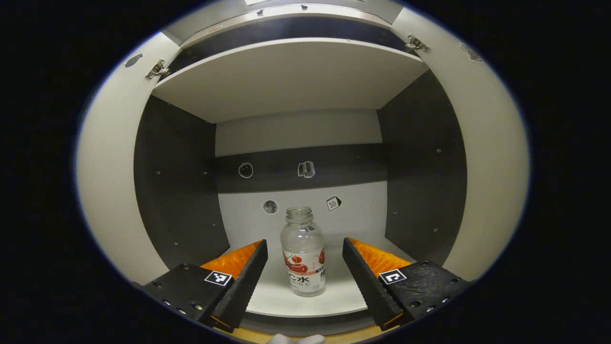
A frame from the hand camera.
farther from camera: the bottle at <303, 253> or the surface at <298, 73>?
The surface at <298, 73>.
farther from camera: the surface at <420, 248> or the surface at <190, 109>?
The surface at <190, 109>.
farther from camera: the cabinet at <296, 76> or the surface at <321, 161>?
The surface at <321, 161>.
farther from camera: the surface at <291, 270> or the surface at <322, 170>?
The surface at <322, 170>.
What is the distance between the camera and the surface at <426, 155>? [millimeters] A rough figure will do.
209 millimetres.
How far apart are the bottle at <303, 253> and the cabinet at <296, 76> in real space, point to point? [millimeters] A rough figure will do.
308 millimetres.
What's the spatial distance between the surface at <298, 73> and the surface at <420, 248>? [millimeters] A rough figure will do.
435 millimetres.
